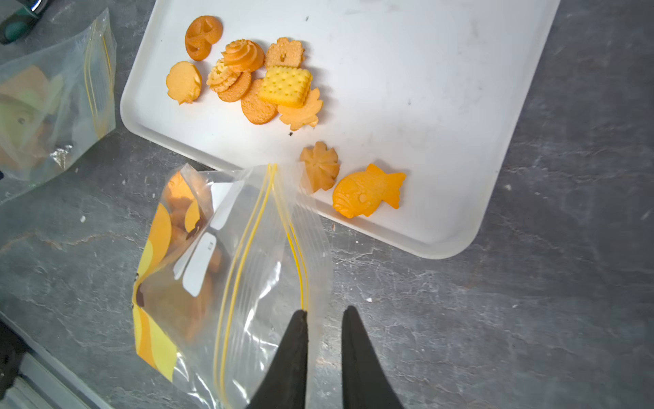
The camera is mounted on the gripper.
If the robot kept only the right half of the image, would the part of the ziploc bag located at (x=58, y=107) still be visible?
no

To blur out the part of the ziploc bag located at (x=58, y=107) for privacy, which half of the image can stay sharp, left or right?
right

